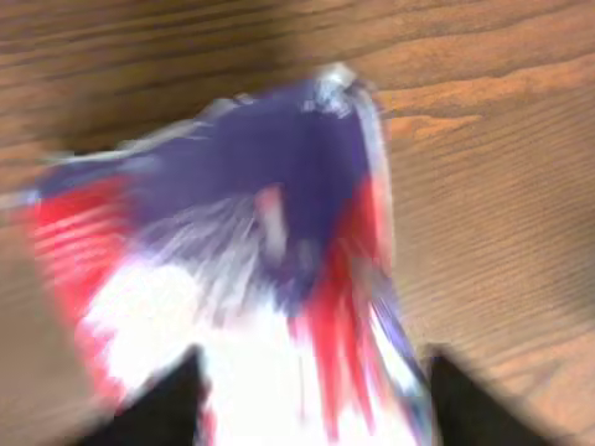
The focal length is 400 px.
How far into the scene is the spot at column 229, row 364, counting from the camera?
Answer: Around 0.214 metres.
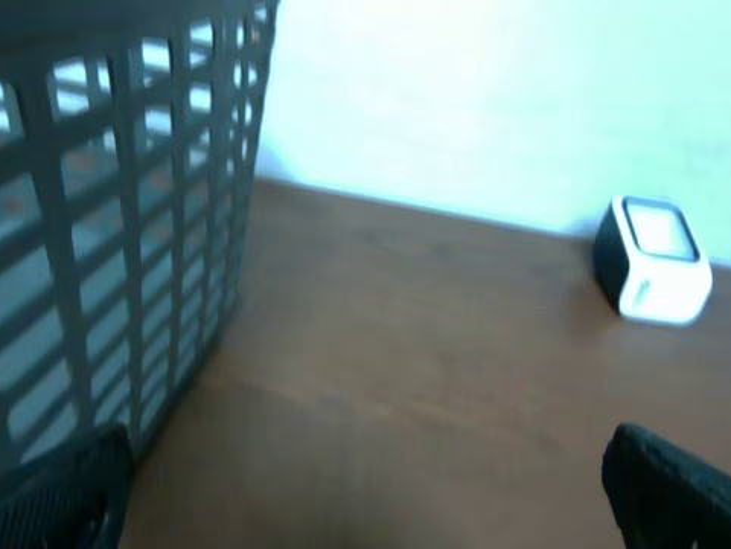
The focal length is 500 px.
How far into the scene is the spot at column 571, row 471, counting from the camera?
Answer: Around 0.340 metres.
